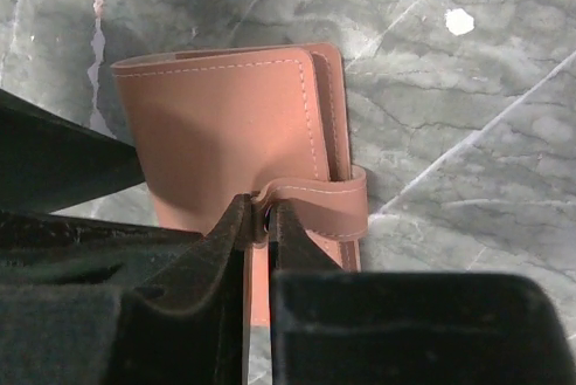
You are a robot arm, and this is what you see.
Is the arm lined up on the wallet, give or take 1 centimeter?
No
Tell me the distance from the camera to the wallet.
14.5 centimeters
